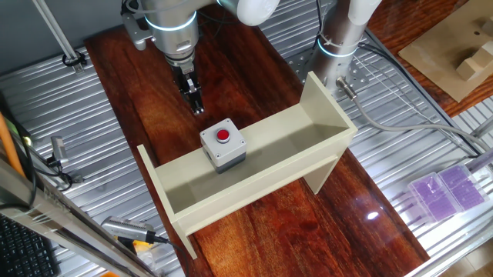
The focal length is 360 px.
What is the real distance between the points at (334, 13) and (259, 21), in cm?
40.6
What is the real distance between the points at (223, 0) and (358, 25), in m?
0.483
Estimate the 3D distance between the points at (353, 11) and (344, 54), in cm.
17.4
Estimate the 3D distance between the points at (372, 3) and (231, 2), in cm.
45.8
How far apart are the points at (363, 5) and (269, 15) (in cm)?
35.4
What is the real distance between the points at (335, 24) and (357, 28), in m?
0.062
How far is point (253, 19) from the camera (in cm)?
63.8
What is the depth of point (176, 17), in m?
0.655
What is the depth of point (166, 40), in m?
0.703
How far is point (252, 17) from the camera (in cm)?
63.1
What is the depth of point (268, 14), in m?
0.655
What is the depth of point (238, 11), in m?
0.627
